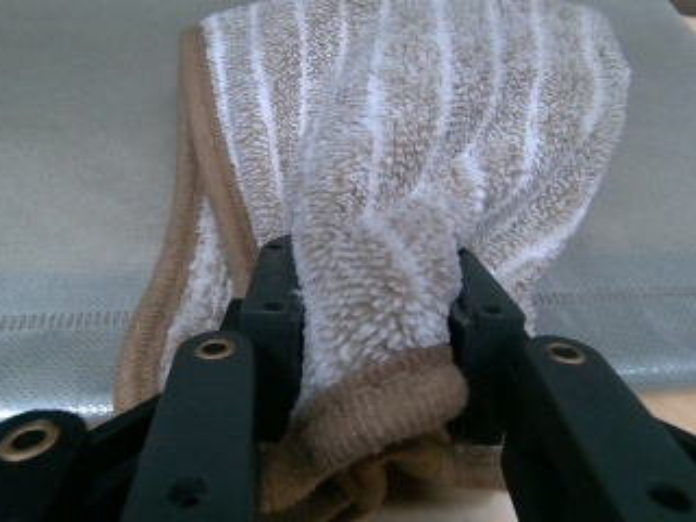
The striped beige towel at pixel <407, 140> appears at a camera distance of 0.100m.
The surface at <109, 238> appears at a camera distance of 0.130m.
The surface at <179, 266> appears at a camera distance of 0.109m.
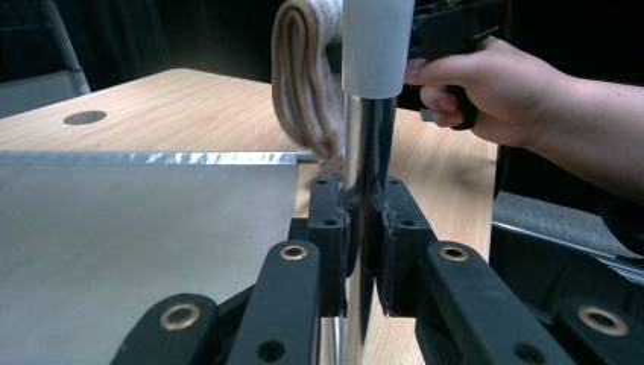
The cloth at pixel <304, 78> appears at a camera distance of 0.268m.
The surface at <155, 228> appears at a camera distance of 0.265m.
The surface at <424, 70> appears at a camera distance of 0.256m.
